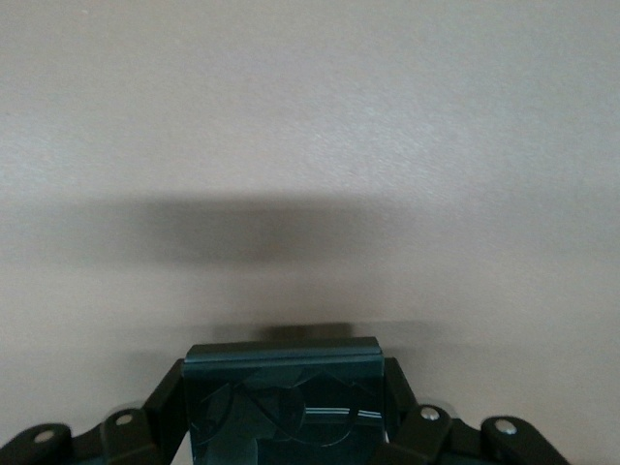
What's the straight distance from the point at (473, 388) over to the black slab phone at (282, 399)? -> 89mm
The point at (466, 161) vs the black slab phone at (282, 399), which is nearer the lens? -> the black slab phone at (282, 399)
From the camera, how far is the point at (91, 156)? -> 152mm
Quick one: depth of the point at (132, 34)? -> 146mm
What is the depth value of the point at (502, 130)? -> 149mm
